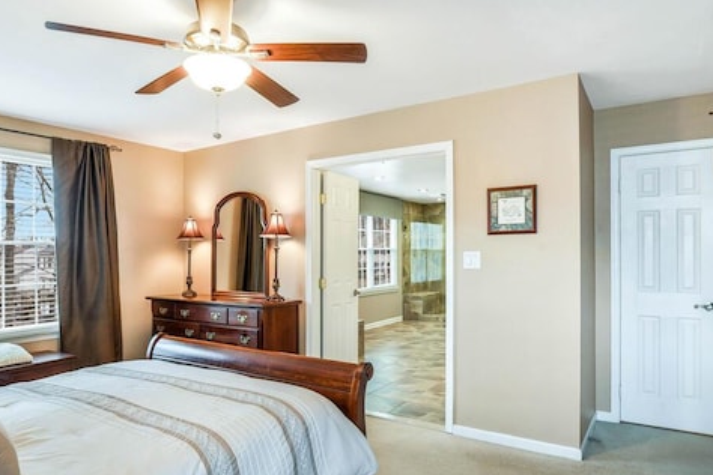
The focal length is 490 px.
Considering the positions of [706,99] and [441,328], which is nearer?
[706,99]

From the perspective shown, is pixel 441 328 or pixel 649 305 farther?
pixel 441 328

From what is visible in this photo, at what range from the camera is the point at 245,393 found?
6.36 feet

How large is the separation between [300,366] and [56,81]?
97.5 inches

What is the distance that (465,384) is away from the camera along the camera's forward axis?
343cm

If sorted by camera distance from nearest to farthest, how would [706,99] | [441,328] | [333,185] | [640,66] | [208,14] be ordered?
[208,14] → [640,66] → [706,99] → [333,185] → [441,328]

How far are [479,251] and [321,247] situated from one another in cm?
147

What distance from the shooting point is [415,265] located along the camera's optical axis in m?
9.92

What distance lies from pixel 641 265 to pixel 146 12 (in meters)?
3.70

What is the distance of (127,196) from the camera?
4534mm

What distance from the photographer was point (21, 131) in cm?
385

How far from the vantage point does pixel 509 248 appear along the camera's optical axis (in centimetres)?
334

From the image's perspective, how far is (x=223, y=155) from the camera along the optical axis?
4.81 meters

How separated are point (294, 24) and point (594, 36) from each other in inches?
61.5

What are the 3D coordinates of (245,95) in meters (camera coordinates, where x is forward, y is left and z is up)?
(3.46, 0.78, 0.99)

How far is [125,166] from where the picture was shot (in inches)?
179

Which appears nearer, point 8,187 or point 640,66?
point 640,66

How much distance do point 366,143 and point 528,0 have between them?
1.82m

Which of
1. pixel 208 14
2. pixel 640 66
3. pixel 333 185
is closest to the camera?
pixel 208 14

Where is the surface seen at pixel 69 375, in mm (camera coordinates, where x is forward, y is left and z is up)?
(2307, 1426, -686)

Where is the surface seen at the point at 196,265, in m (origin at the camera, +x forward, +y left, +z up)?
(4.98, 1.68, -0.30)

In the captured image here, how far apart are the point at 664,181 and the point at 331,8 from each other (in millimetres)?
2870

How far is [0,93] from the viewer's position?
10.8ft
